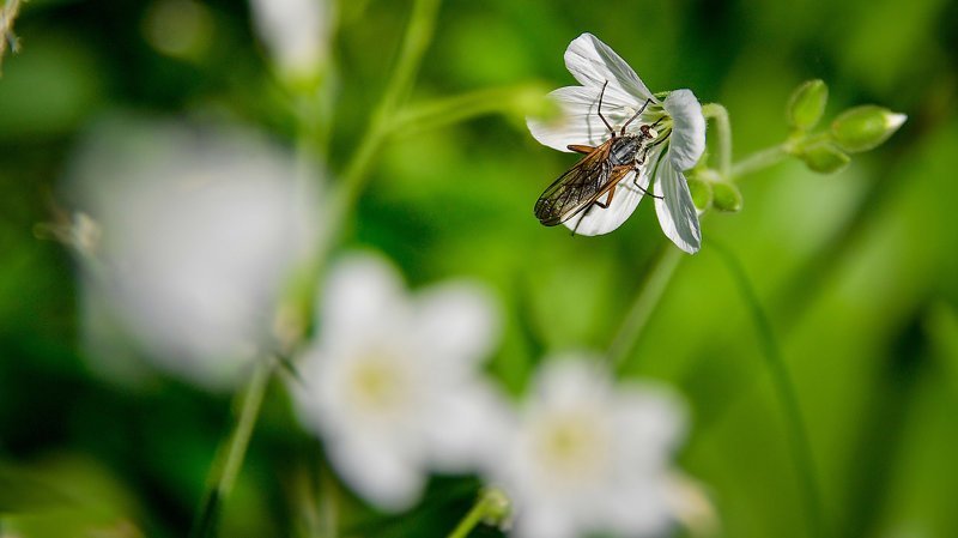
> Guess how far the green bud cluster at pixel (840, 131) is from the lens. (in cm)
9.5 cm
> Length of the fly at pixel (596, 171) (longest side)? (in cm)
1.0 cm
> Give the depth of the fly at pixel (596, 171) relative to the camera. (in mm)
97 mm
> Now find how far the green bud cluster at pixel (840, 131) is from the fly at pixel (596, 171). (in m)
0.016 m
